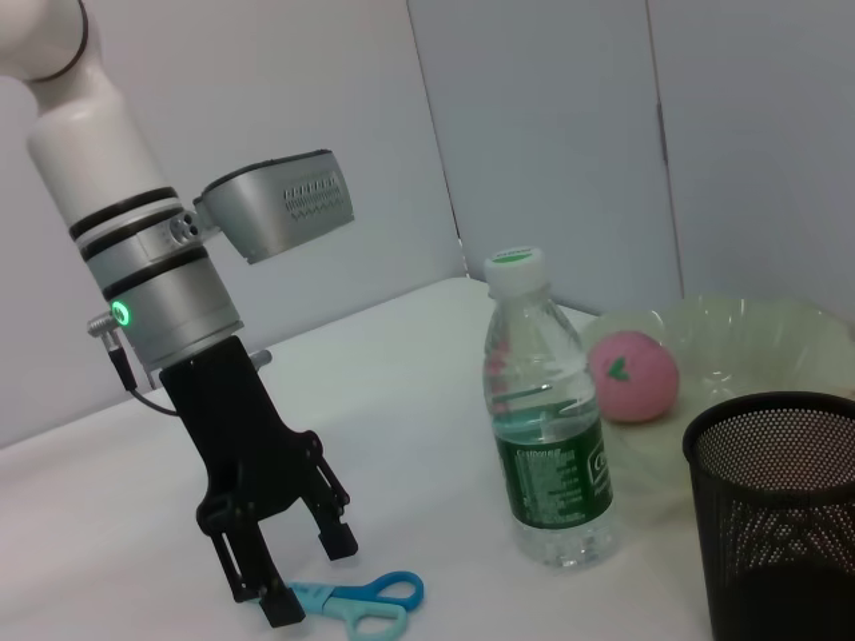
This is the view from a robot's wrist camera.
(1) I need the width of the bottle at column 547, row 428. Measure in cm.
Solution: 6 cm
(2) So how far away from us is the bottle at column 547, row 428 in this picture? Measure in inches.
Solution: 17 in
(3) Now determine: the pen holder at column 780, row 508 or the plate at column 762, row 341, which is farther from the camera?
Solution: the plate
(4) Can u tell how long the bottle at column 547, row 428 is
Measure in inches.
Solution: 7 in
